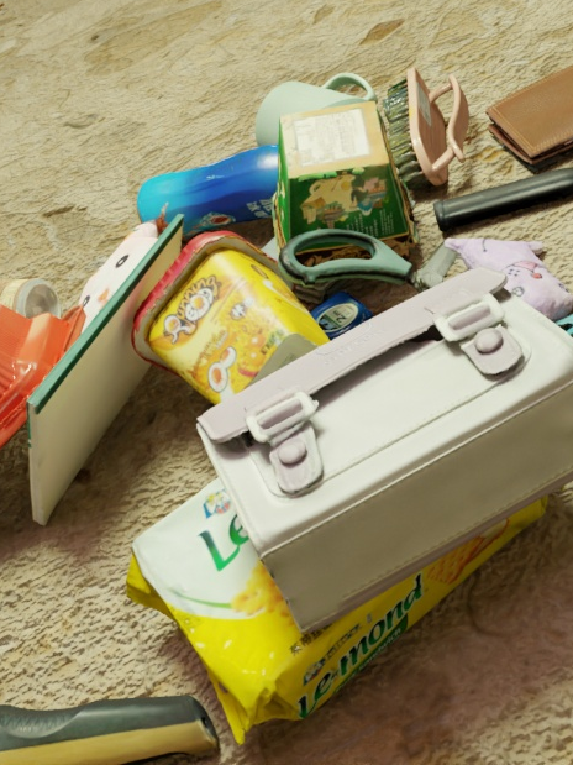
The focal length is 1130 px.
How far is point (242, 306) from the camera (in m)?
0.770
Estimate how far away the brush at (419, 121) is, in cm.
103.4
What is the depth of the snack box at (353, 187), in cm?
90.7
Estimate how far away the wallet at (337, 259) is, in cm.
97.6
